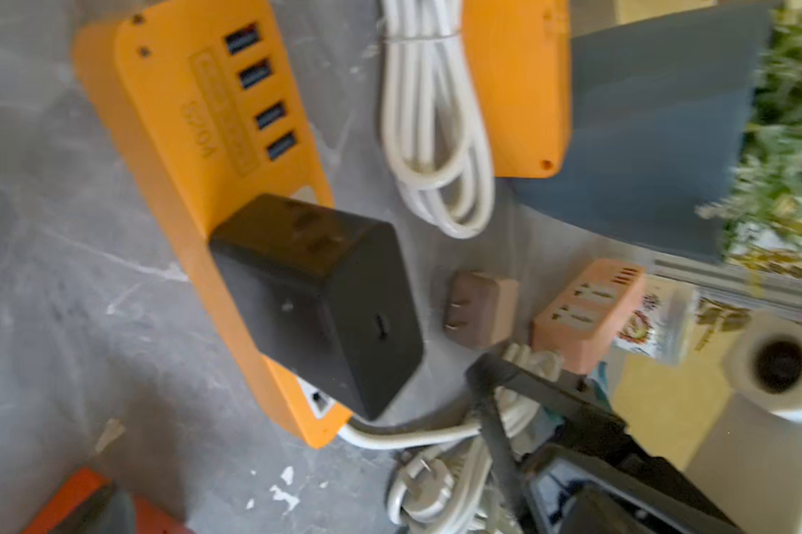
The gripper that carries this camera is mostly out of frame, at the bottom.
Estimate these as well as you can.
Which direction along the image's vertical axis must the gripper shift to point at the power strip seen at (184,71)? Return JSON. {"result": "up"}
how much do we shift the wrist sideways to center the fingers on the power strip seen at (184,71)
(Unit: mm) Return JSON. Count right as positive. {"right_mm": -41}
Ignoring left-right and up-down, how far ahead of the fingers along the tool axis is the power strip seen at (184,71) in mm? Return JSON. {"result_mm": 67}
